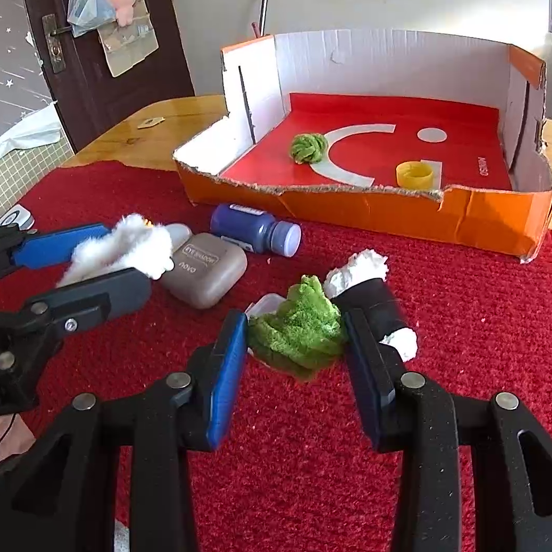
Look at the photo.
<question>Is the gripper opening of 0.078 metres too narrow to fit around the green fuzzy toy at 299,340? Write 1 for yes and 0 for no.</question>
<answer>0</answer>
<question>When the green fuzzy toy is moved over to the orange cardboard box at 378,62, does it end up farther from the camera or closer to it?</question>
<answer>farther</answer>
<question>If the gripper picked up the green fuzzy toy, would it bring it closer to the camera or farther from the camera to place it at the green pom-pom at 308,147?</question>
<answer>farther</answer>
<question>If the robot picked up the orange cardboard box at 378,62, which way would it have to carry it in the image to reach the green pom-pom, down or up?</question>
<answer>down</answer>
